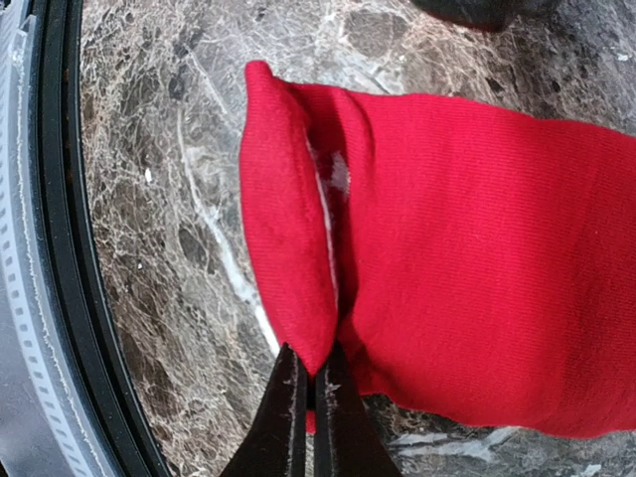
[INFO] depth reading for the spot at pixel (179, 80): 104 mm
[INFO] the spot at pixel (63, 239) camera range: 137 mm
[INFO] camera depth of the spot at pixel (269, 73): 72 mm
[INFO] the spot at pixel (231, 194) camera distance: 101 mm
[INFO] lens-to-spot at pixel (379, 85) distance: 82 mm
